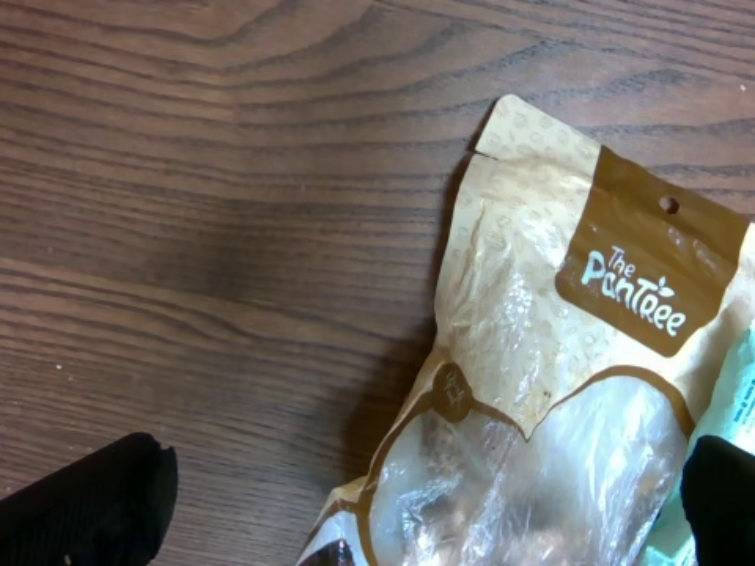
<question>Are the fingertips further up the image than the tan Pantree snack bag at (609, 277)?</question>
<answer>No.</answer>
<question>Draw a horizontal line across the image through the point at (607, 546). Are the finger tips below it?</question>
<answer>No.</answer>
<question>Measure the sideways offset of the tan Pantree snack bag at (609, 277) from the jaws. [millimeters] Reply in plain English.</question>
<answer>The TCP must translate sideways to align with the tan Pantree snack bag at (609, 277), by 71 millimeters right.</answer>
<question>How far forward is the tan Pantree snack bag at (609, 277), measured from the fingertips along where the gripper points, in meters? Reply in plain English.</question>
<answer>Ignoring sideways offset, the tan Pantree snack bag at (609, 277) is ahead of the fingertips along the tool axis by 0.094 meters.</answer>
